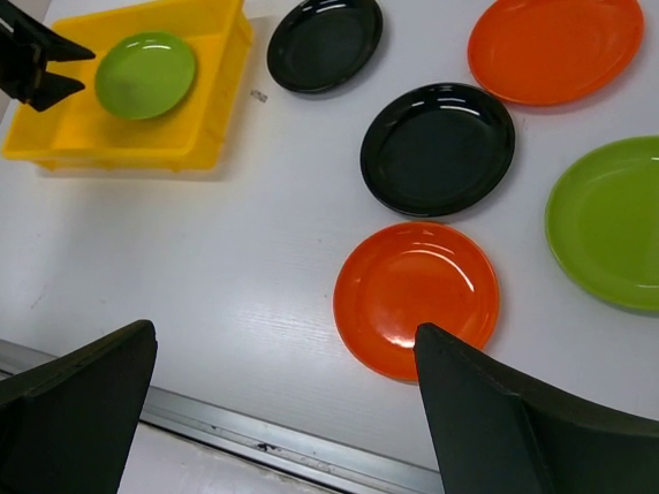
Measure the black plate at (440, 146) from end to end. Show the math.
Actual span ~ 15.0 cm
Edges: (367, 185), (508, 114)
Span in pixels = sqrt((508 - 367)**2 + (185 - 114)**2) = 158 px
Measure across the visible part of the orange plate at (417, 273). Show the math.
Actual span ~ 15.0 cm
Edges: (341, 335), (487, 260)
Span in pixels = sqrt((487 - 341)**2 + (335 - 260)**2) = 164 px
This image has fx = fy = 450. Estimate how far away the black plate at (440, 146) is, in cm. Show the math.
Distance from the camera = focal length * actual span / span in pixels = 450 * 15.0 / 158 = 42.7 cm
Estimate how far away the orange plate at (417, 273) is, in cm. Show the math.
Distance from the camera = focal length * actual span / span in pixels = 450 * 15.0 / 164 = 41.2 cm
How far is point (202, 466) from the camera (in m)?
0.46
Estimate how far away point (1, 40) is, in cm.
51.4
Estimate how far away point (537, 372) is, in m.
0.38
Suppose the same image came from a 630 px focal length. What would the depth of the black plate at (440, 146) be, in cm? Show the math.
Distance from the camera = focal length * actual span / span in pixels = 630 * 15.0 / 158 = 59.8 cm
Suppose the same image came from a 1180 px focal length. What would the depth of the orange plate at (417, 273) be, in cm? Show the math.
Distance from the camera = focal length * actual span / span in pixels = 1180 * 15.0 / 164 = 107.9 cm
